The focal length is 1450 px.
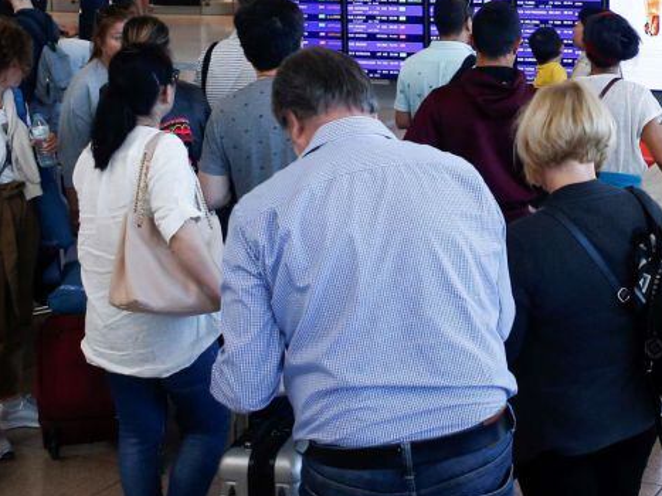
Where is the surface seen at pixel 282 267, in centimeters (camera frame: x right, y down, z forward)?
(-9, 3, 261)

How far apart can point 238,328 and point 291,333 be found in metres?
0.10

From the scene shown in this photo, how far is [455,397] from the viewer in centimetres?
261

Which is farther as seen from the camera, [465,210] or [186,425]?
[186,425]

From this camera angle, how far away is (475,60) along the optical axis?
17.6ft

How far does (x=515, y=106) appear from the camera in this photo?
4683mm

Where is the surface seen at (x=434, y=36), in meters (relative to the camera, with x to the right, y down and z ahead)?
(0.58, -1.19, 8.09)

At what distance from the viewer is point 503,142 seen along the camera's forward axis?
185 inches

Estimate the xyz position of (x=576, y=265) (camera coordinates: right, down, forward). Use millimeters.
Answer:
(505, 36, 2983)

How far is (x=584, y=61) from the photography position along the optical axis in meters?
7.14

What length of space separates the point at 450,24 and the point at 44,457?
2334 millimetres

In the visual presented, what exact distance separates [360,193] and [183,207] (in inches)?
51.4

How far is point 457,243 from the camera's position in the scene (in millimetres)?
2604

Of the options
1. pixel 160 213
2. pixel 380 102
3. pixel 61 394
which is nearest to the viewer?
pixel 160 213

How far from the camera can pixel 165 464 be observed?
5181 millimetres

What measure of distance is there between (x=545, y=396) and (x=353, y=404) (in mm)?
626

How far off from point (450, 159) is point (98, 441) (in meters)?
3.09

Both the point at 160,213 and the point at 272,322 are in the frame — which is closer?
the point at 272,322

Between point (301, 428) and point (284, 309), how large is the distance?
0.22 metres

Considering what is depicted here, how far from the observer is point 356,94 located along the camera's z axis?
280cm

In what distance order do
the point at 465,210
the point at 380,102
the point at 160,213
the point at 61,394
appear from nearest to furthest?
the point at 465,210 → the point at 160,213 → the point at 61,394 → the point at 380,102

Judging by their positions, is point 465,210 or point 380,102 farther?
point 380,102

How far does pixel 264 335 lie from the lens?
266cm
